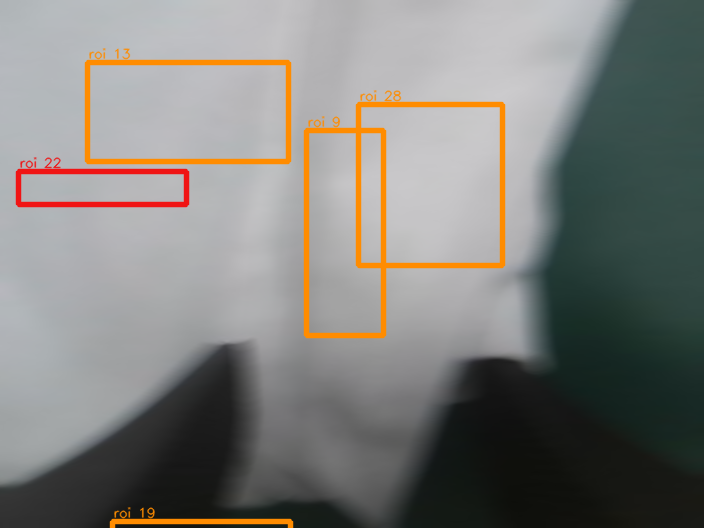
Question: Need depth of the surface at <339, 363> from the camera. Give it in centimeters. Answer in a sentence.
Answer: The surface at <339, 363> sits about 11.5 centimeters away.

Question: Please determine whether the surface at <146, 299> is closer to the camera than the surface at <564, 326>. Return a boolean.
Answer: False

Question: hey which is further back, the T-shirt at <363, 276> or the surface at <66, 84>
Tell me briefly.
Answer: Probably the surface at <66, 84>.

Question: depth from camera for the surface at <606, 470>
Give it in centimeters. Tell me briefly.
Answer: About 7.1 centimeters.

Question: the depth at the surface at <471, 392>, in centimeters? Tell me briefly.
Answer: Roughly 12.1 centimeters from the viewpoint.

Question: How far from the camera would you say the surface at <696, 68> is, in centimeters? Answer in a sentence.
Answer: The depth is 10.1 centimeters.

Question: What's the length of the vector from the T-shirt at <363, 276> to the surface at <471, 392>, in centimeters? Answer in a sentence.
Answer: I'd say 3.7 centimeters.

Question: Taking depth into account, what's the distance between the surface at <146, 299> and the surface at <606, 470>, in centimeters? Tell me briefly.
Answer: Roughly 10.9 centimeters in a straight line.

